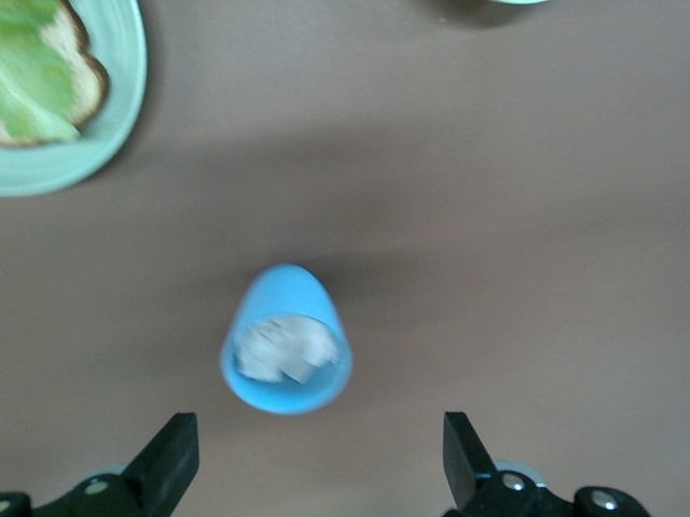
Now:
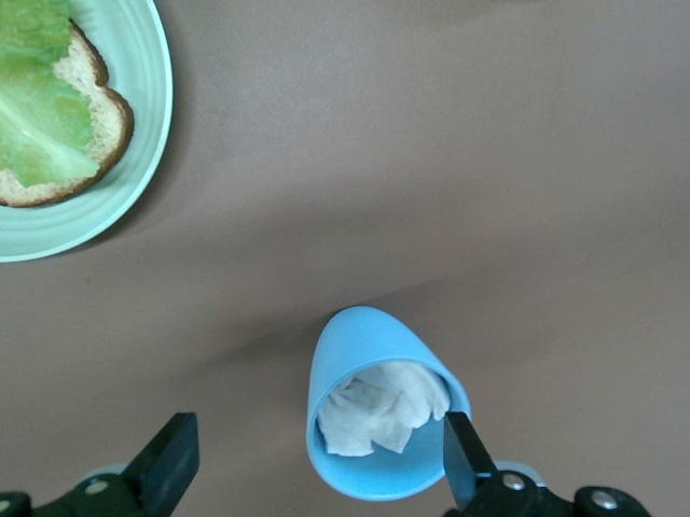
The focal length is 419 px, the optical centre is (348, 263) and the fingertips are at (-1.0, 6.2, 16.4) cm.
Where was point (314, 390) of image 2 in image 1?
[235, 328]
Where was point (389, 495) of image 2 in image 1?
[288, 411]
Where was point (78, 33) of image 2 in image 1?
[63, 4]
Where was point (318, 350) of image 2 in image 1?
[245, 298]
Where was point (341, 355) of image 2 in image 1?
[261, 305]
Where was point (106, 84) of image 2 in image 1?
[86, 51]
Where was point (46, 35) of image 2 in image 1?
[35, 3]
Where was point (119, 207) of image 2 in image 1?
[92, 159]
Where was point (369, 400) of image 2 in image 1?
[282, 340]
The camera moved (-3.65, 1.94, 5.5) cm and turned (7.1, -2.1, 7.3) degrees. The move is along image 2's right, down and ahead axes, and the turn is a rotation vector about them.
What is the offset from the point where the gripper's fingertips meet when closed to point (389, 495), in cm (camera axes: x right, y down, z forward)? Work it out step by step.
Same point in image 1: (288, 411)
Lens distortion: small
Corrected for the turn = (288, 411) rotated by (-7.1, 2.1, -7.3) degrees = (324, 477)
Parallax in x = 324 − 389 = -65 px
Pixels from centre = 324 − 348 = -24 px
Depth = (focal length × move right − pixels from centre × move ahead) ÷ parallax = (419 × (-3.65) − (-24) × 5.5) ÷ (-65) = (-1529.35 − (-132)) ÷ (-65) = -1397.35 ÷ (-65) = 21.5 cm
Right of the camera ≈ 2.1 cm
Down from the camera ≈ 12.1 cm
From the fingertips = (right, down, depth) − fingertips = (2.1, 12.1, 21.5) − (-1.0, 6.2, 16.4) = (3.1, 5.9, 5.1) cm
Between the fingers? no
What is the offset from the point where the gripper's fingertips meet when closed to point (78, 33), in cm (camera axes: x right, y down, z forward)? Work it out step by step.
Same point in image 1: (63, 4)
Lens distortion: small
Corrected for the turn = (63, 4) rotated by (-7.1, 2.1, -7.3) degrees = (76, 109)
Parallax in y = 109 − 33 = 76 px
Pixels from centre = 109 − 263 = -154 px
Depth = (focal length × move down − pixels from centre × move ahead) ÷ parallax = (419 × 1.94 − (-154) × 5.5) ÷ 76 = (812.86 − (-847)) ÷ 76 = 1659.86 ÷ 76 = 21.8 cm
Right of the camera ≈ -14.2 cm
Down from the camera ≈ -12.1 cm
From the fingertips = (right, down, depth) − fingertips = (-14.2, -12.1, 21.8) − (-1.0, 6.2, 16.4) = (-13.2, -18.3, 5.4) cm
Between the fingers? no
